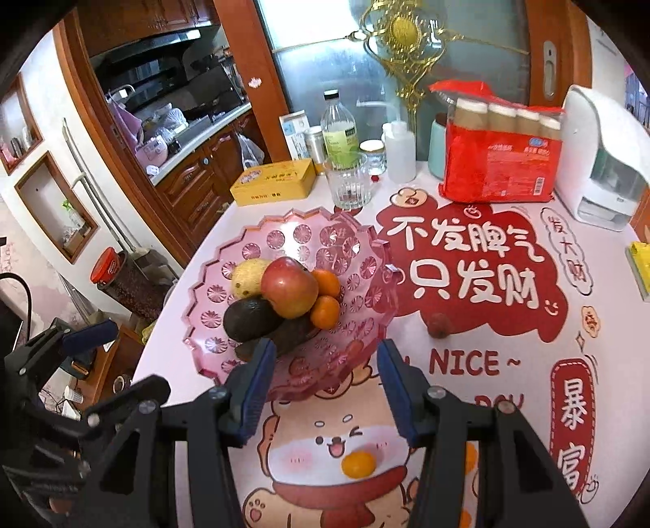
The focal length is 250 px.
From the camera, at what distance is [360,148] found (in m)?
0.48

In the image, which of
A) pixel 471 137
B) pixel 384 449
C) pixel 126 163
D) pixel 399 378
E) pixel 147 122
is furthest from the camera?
pixel 147 122

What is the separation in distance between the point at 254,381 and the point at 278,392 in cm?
14.4

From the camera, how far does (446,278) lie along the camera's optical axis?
32.5 cm

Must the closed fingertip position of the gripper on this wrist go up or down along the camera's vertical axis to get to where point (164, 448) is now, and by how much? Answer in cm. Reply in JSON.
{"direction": "down", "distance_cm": 1.7}

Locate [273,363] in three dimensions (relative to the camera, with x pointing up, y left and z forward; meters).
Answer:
(-0.039, 0.024, 0.109)

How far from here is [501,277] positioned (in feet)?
0.99

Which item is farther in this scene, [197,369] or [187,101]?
[187,101]

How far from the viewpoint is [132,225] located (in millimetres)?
1017

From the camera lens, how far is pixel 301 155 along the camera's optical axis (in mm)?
563

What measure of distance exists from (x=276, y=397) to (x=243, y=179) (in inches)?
19.62

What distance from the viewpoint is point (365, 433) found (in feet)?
0.76

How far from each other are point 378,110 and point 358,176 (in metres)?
0.23

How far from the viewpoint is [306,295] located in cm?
26.5

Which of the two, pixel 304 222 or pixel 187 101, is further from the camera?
pixel 187 101

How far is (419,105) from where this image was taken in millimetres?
437

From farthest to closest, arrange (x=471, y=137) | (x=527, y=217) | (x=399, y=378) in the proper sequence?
(x=527, y=217), (x=471, y=137), (x=399, y=378)

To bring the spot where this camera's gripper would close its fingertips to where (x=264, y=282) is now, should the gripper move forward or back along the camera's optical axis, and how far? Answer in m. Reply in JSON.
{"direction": "forward", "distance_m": 0.140}

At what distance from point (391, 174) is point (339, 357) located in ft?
1.33

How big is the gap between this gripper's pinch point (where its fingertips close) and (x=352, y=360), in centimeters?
9.7

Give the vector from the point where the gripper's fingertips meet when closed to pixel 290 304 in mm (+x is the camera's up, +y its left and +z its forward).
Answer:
(10, 39, 135)

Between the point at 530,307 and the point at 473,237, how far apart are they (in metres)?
0.15

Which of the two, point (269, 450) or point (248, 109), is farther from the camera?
point (248, 109)

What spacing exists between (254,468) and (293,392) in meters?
0.13

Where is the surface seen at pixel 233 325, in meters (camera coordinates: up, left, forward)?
(-0.055, 0.110, 0.278)

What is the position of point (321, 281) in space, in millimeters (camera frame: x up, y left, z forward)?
(-2, 5, 304)

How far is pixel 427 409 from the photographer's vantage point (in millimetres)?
71
